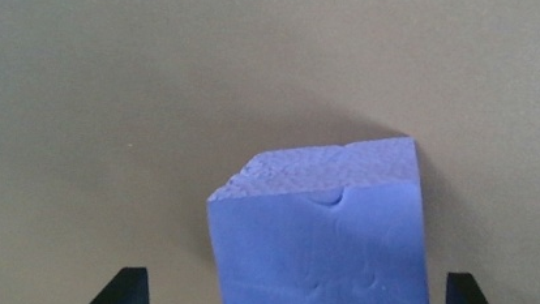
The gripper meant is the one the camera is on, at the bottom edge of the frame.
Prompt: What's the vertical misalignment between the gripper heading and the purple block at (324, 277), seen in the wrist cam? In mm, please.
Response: 19 millimetres up

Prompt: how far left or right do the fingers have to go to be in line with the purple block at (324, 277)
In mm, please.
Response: 9 millimetres right

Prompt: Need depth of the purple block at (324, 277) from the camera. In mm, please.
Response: 136 millimetres

